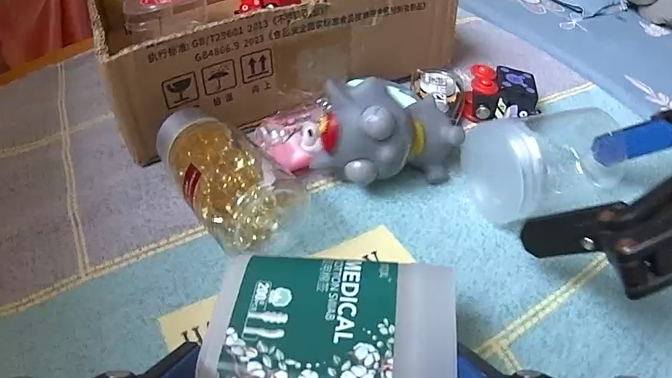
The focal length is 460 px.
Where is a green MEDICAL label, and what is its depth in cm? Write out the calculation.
Pixel: (330, 352)
Edge pixels: (203, 338), (456, 360)
Size in the image = sqrt((456 - 203)^2 + (360 - 338)^2) = 254 px
True size: about 7.8 cm
Distance = focal length * true size / size in the image = 460 * 7.8 / 254 = 14.1 cm
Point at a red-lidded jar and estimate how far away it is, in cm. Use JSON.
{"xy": [162, 6], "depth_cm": 32.2}
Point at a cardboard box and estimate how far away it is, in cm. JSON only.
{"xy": [281, 46], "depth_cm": 25.6}
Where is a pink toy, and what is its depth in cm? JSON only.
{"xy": [296, 140], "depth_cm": 24.5}
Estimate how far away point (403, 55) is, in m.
0.307
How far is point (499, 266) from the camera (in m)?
0.214
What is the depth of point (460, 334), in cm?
18.9
